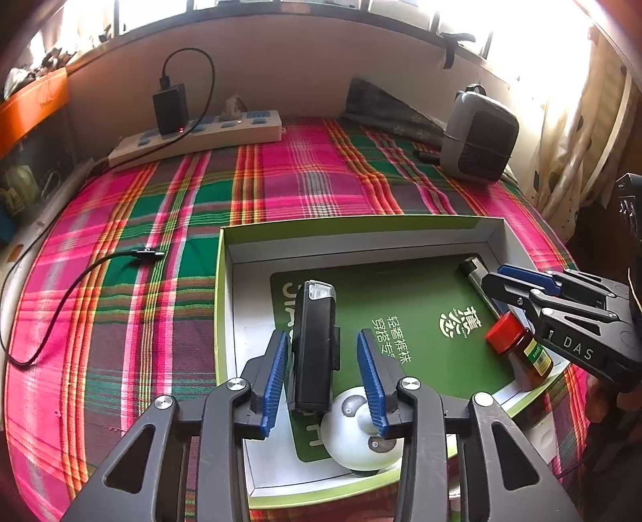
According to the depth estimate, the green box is 0.160 m from the camera.
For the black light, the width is 0.023 m.
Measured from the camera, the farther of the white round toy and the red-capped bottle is the red-capped bottle.
